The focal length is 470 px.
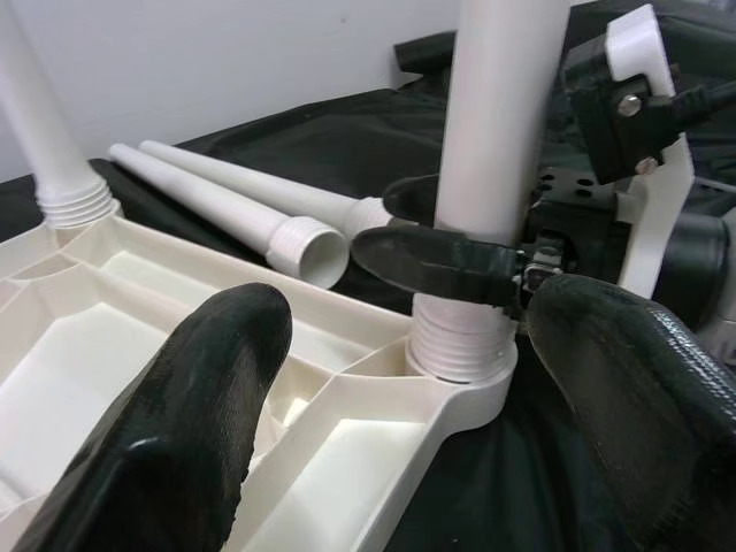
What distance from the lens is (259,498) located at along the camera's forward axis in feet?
0.543

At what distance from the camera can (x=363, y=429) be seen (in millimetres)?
193

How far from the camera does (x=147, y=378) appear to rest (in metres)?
0.062

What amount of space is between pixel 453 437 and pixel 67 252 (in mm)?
266

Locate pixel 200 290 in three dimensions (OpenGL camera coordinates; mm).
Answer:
(-104, -9, -277)

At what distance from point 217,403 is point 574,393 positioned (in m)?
0.060

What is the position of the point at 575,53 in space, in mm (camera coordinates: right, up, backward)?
(57, 63, -134)

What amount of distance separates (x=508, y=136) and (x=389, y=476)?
128 mm

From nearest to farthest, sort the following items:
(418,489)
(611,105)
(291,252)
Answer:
(611,105)
(418,489)
(291,252)

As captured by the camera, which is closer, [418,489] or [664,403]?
[664,403]

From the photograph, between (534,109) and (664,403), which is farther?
(534,109)

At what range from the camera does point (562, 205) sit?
15.4 centimetres

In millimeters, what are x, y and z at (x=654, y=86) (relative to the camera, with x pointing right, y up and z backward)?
(72, 49, -121)

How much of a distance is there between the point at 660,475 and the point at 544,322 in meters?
0.035

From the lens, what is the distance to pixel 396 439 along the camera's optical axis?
187mm

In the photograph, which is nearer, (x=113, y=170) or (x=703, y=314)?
(x=703, y=314)

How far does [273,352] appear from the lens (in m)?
0.089

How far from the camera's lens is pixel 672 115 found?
4.72 inches

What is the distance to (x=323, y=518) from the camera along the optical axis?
6.46 inches

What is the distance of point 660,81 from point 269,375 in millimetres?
120

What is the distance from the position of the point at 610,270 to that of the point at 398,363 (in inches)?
4.07

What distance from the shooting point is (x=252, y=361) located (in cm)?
7.8

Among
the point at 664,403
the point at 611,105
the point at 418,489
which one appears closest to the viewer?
the point at 664,403
